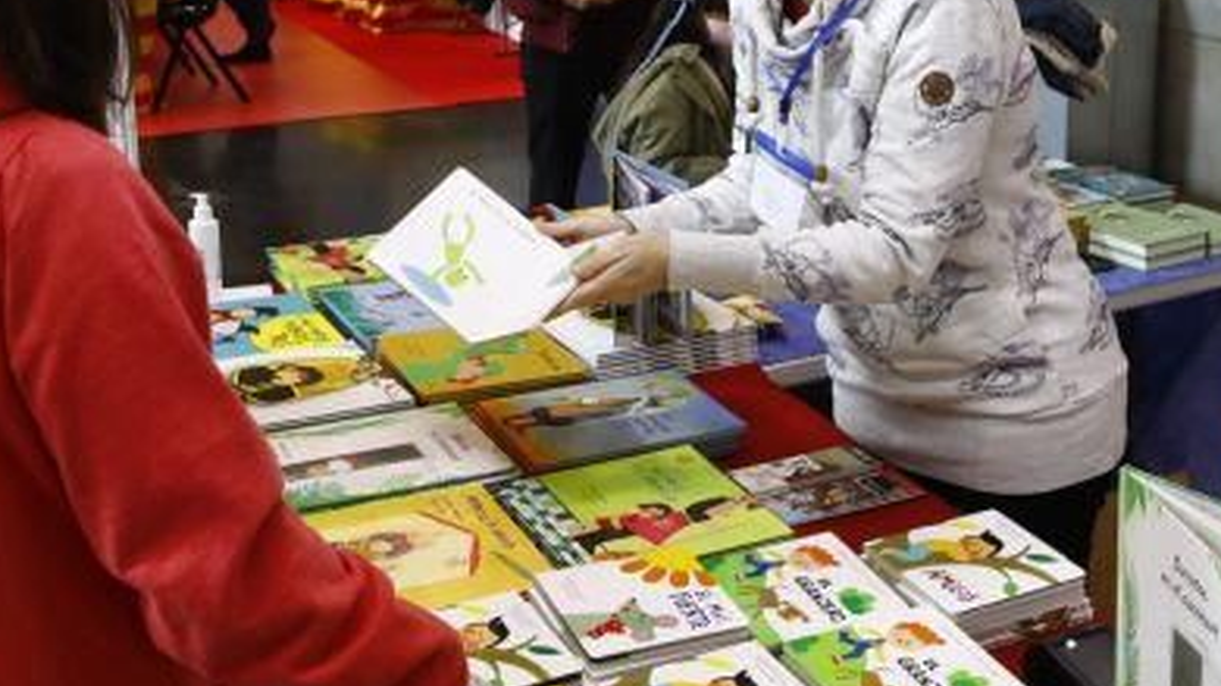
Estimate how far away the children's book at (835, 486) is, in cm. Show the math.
Edge pixels: (731, 471), (917, 491)
True size ~ 19.8 cm
Size in the image = sqrt((917 - 731)**2 + (491 - 471)**2) = 187 px
Focal length ~ 1600 px
Distance = focal length * true size / size in the image = 1600 * 19.8 / 187 = 169.4 cm
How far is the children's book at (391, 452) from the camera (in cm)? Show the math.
Edge pixels: (282, 478), (493, 439)
True size ~ 23.1 cm
Size in the image = sqrt((493 - 282)**2 + (478 - 439)**2) = 215 px
Distance = focal length * true size / size in the image = 1600 * 23.1 / 215 = 171.9 cm
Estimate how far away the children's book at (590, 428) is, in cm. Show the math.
Edge pixels: (489, 435), (732, 410)
True size ~ 27.7 cm
Size in the image = sqrt((732 - 489)**2 + (435 - 410)**2) = 244 px
Distance = focal length * true size / size in the image = 1600 * 27.7 / 244 = 181.6 cm
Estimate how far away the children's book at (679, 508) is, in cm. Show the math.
Edge pixels: (539, 479), (789, 533)
True size ~ 25.7 cm
Size in the image = sqrt((789 - 539)**2 + (533 - 479)**2) = 256 px
Distance = focal length * true size / size in the image = 1600 * 25.7 / 256 = 160.6 cm
